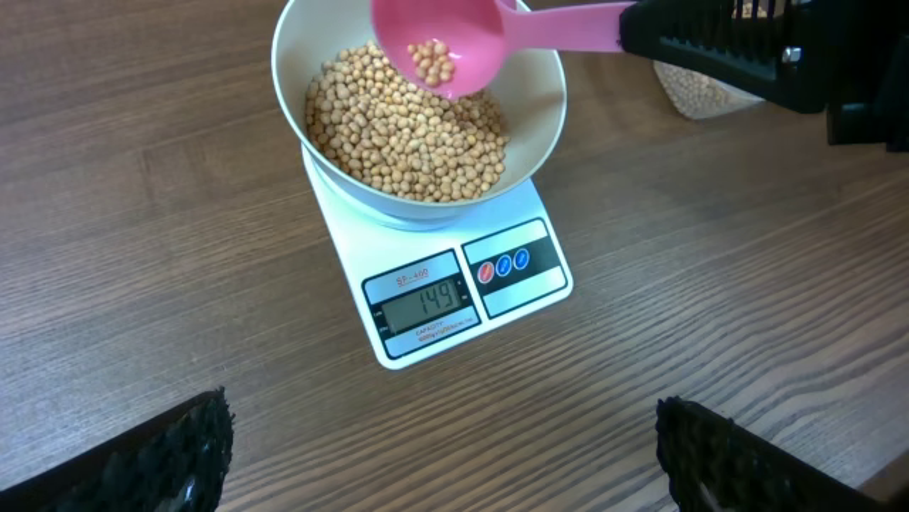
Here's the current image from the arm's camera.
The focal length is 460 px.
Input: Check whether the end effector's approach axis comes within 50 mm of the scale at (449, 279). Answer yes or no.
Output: No.
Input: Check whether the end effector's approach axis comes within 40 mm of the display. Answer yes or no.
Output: No.
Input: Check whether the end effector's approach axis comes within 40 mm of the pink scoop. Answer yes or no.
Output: No.
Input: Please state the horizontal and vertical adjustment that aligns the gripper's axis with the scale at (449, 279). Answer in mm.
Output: Left 4 mm; down 81 mm.
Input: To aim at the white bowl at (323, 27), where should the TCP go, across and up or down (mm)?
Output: Left 81 mm; up 74 mm.
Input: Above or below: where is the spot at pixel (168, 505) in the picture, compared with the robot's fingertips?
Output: Below.
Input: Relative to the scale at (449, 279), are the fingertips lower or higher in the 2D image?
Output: Lower.
